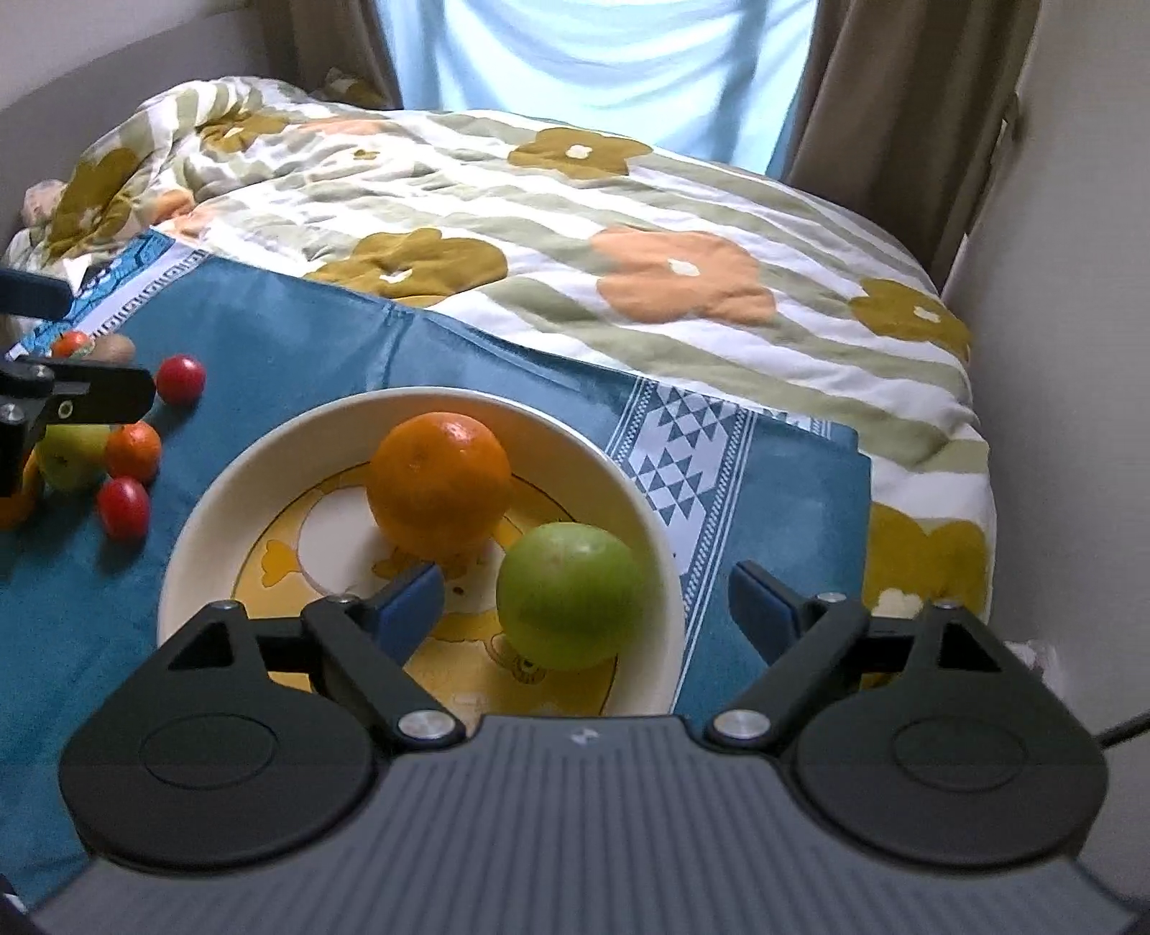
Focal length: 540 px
Q1. If the small red fruit at (x=181, y=377) were moved to the other side of the orange at (x=437, y=485), which way would it travel in the picture, right or left?
A1. Right.

Q2. If a bug swapped left and right in a detector, which object would it wrongly call the left one, the green apple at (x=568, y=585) or the small red fruit at (x=181, y=377)?
A2. The green apple.

Q3. With one ping from a sonar on the camera, would it pick up the echo off the small red fruit at (x=181, y=377) after the one off the green apple?
A3. Yes.

Q4. If a function returns true when its first argument is farther from the camera, does `check(the green apple, the small red fruit at (x=181, y=377))` return true?
A4. No.

Q5. With x increasing rightward, is the step dx from the image centre to the bowl at (x=281, y=534) positive?
A5. No.

